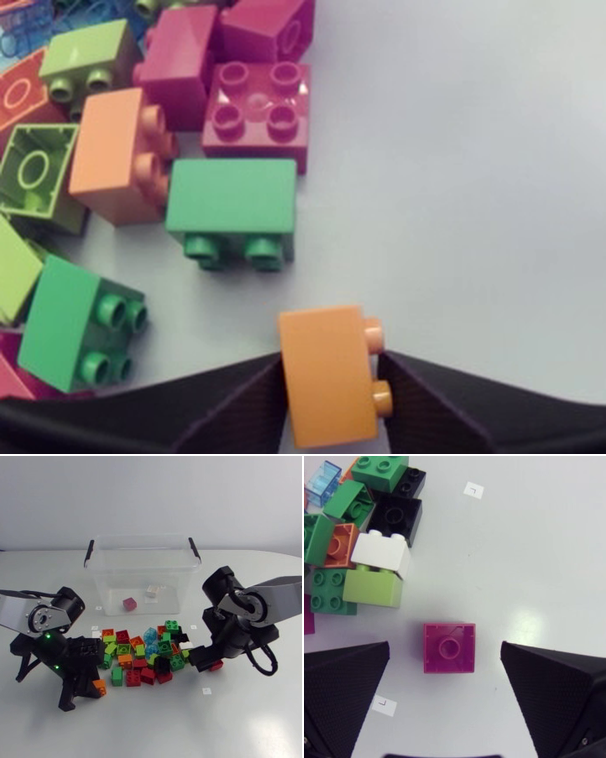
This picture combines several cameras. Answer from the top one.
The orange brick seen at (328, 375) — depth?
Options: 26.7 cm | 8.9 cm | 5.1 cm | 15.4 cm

8.9 cm

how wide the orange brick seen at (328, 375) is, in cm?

2.0 cm

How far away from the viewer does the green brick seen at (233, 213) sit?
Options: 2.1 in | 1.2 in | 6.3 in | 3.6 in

3.6 in

